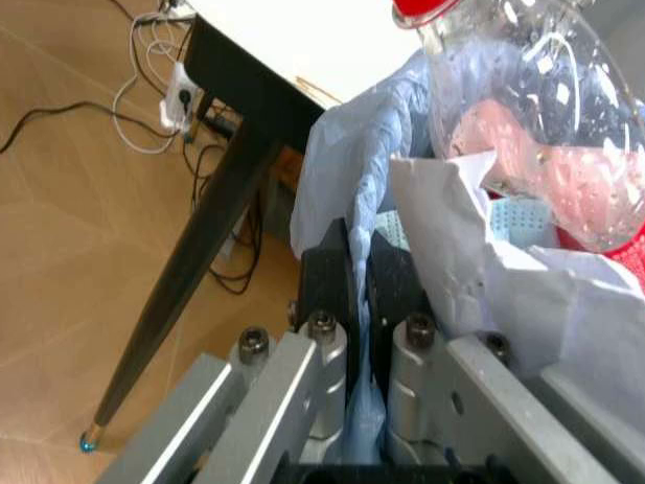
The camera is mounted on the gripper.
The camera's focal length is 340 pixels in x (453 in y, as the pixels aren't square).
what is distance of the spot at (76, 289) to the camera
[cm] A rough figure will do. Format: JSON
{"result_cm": 78}
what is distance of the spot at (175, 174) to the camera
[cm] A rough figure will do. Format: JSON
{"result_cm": 106}
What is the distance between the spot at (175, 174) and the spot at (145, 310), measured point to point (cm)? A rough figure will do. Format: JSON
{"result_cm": 68}
